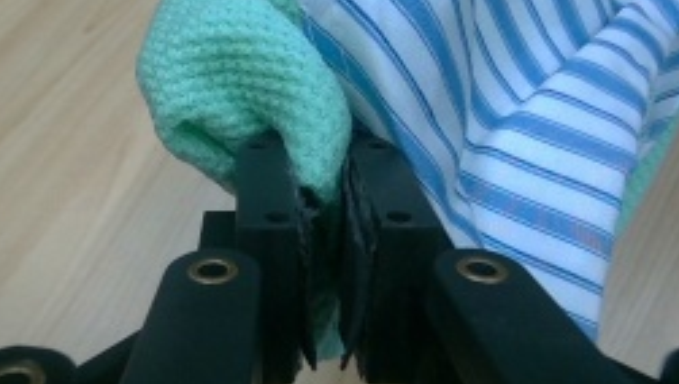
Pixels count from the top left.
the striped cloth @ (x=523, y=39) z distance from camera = 12.4 cm.
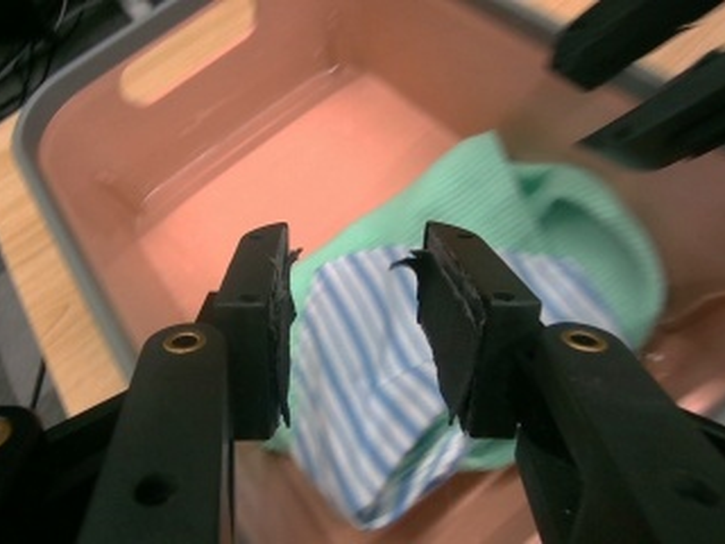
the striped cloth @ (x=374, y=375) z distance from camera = 19.6 cm.
